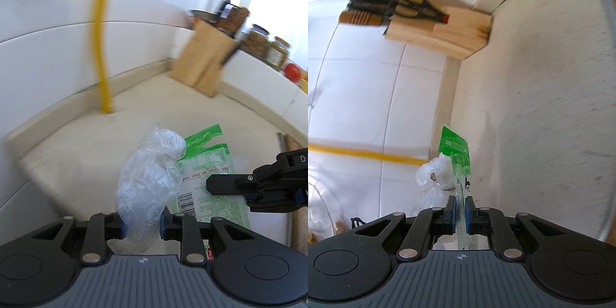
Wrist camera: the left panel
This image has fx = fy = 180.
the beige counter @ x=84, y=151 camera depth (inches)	10
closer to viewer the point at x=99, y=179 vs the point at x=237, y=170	point at x=99, y=179
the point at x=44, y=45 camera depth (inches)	7
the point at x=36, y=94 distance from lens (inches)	8
